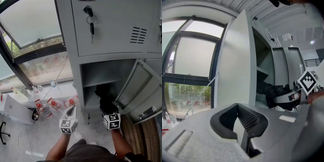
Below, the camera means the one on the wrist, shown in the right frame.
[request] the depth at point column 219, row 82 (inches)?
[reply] 13.9 in.
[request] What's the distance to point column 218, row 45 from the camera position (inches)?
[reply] Point column 218, row 45 sits about 26.6 in away.
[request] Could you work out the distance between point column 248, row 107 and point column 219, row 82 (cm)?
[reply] Around 33.4 cm.
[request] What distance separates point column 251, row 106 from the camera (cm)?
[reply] About 9.1 cm from the camera.
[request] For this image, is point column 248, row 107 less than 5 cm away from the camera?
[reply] No
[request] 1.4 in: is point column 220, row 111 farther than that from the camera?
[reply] Yes
